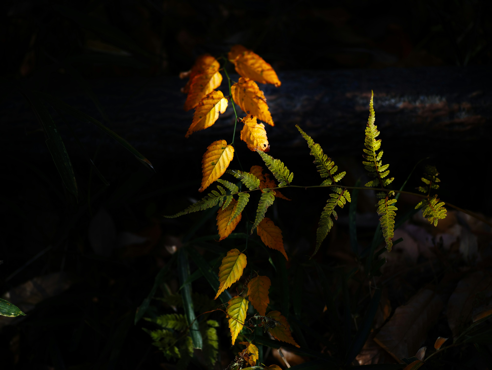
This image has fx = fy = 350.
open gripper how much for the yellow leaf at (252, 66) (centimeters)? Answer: 2.5cm
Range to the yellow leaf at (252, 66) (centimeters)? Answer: 34.0cm
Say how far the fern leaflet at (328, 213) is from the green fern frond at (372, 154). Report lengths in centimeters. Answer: 5.4cm
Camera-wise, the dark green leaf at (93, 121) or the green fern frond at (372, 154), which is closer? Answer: the green fern frond
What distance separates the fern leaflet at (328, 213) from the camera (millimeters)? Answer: 256mm
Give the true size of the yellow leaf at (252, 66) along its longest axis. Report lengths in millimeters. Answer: 59mm
